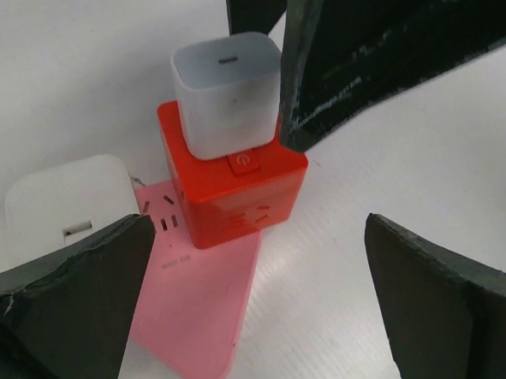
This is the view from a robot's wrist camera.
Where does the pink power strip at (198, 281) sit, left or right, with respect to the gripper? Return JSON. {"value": "left"}
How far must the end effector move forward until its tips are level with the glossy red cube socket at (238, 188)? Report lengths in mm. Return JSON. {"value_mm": 21}
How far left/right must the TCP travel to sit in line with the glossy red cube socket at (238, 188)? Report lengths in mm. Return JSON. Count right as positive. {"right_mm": -8}
